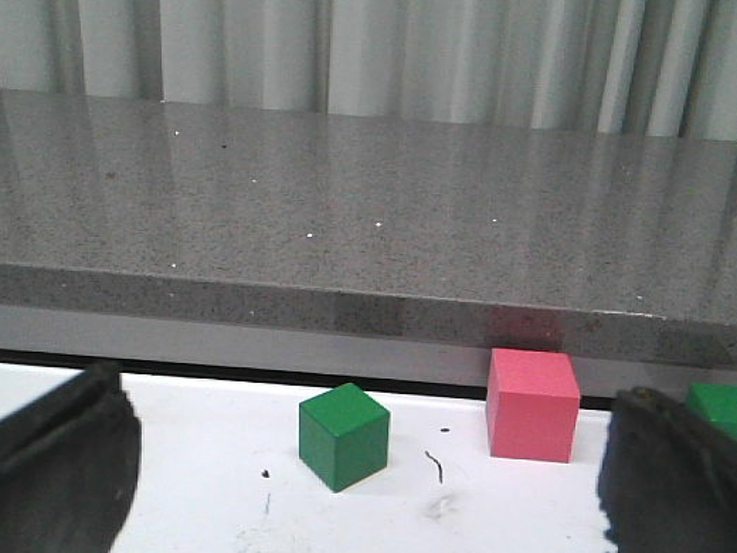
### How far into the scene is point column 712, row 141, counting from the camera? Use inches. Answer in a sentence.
The camera is separated from point column 712, row 141 by 43.2 in.

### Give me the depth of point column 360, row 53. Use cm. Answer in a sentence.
Seen from the camera, point column 360, row 53 lies at a depth of 109.1 cm.

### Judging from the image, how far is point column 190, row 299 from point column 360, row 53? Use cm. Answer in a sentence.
The estimated distance from point column 360, row 53 to point column 190, row 299 is 64.5 cm.

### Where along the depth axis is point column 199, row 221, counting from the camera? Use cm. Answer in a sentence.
The estimated depth of point column 199, row 221 from the camera is 68.0 cm.

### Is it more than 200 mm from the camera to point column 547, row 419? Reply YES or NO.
YES.

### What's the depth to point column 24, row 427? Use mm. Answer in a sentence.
Point column 24, row 427 has a depth from the camera of 77 mm.

